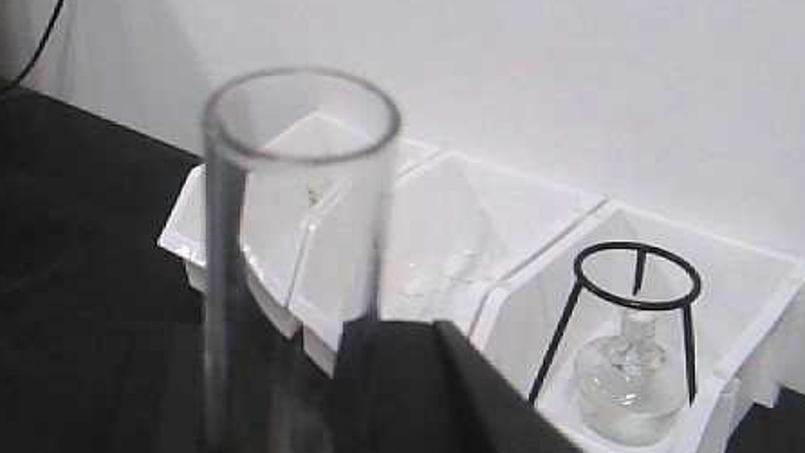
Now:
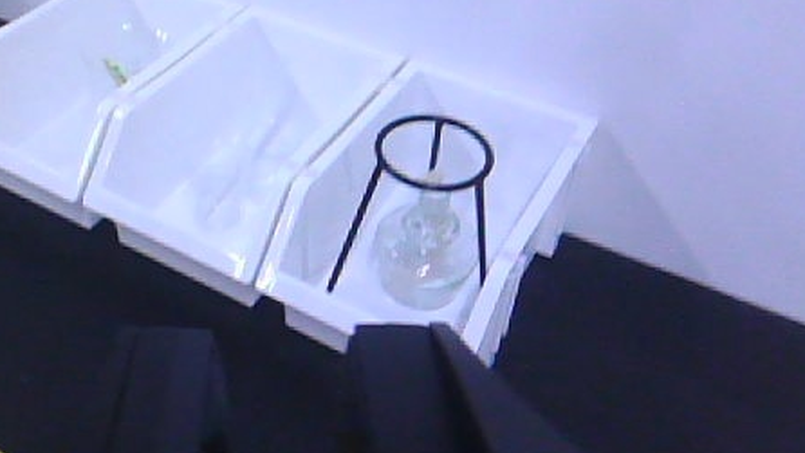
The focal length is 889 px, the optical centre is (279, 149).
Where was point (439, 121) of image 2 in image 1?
[642, 250]
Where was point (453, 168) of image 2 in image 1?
[659, 292]
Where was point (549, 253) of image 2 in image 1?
[770, 404]
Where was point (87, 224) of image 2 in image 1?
[287, 333]
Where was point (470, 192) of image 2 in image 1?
[677, 318]
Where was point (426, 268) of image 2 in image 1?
[631, 397]
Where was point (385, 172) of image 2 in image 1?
[585, 290]
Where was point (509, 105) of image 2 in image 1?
[718, 243]
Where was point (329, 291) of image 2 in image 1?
hidden
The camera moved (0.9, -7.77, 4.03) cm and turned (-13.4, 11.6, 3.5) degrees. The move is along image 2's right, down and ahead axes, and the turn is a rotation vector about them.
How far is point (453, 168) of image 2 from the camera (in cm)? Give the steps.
Same point in image 1: (659, 292)
Lens distortion: small
Corrected for the turn = (659, 292) rotated by (13.4, -11.6, -3.5) degrees = (459, 63)
Disparity in y = 63 - 168 = -105 px
Pixels from centre = 63 - 149 = -86 px
Depth = (focal length * move down - pixels from centre * move ahead) / disparity = (889 * (-7.77) - (-86) * 4.03) / (-105) = (-6907.53 - (-346.58)) / (-105) = -6560.95 / (-105) = 62.5 cm
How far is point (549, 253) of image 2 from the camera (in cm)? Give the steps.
Same point in image 1: (770, 404)
Lens distortion: small
Corrected for the turn = (770, 404) rotated by (13.4, -11.6, -3.5) degrees = (551, 156)
Disparity in y = 156 - 253 = -97 px
Pixels from centre = 156 - 149 = 7 px
Depth = (focal length * move down - pixels from centre * move ahead) / disparity = (889 * (-7.77) - 7 * 4.03) / (-97) = (-6907.53 - 28.21) / (-97) = -6935.74 / (-97) = 71.5 cm
